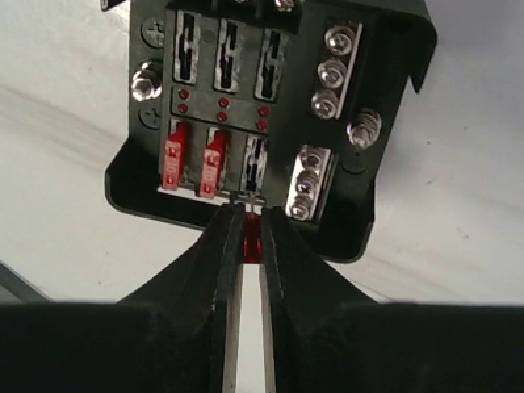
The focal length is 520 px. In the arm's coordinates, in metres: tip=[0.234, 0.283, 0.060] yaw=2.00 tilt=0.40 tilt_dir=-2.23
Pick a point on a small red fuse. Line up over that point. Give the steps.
Small red fuse: pixel (214, 151)
Where the gripper would land: (259, 168)
Gap right in the picture: about -0.012 m
Gap up in the picture: about 0.009 m
Picture right, in the arm's axes = (cos(yaw), sin(yaw)) = (cos(2.00), sin(2.00)) = (-0.416, 0.909)
Picture up, in the arm's axes = (-sin(yaw), cos(yaw)) = (-0.909, -0.416)
Move = gap right * picture right + gap up * picture up = -0.012 * (-0.416, 0.909) + 0.009 * (-0.909, -0.416) = (-0.003, -0.015) m
New position = tip + move = (0.234, 0.283) + (-0.003, -0.015) = (0.231, 0.268) m
Length of the move = sqrt((-0.003)^2 + (-0.015)^2) = 0.015 m
Already lined up (within 0.02 m)? 0.015 < 0.02, so yes
